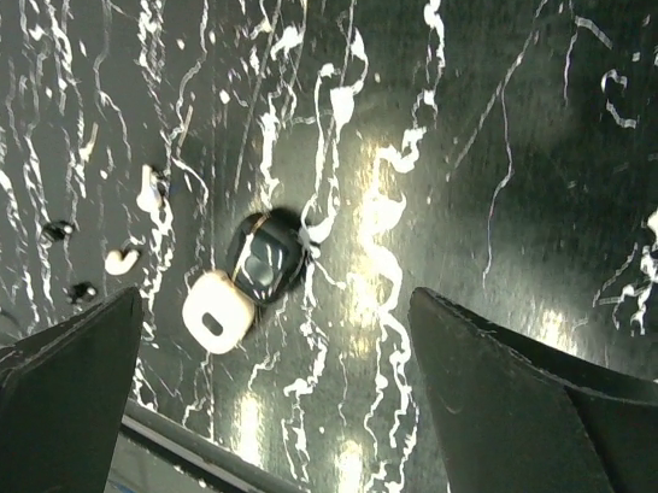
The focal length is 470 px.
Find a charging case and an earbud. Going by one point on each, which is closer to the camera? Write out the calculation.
Charging case: pixel (217, 314), depth ≈ 29.9 cm
Earbud: pixel (118, 263), depth ≈ 37.0 cm
Comparison: 29.9 < 37.0
Closer to the camera: charging case
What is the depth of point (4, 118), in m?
0.436
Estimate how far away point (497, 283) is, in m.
0.224
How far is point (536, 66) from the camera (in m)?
0.198
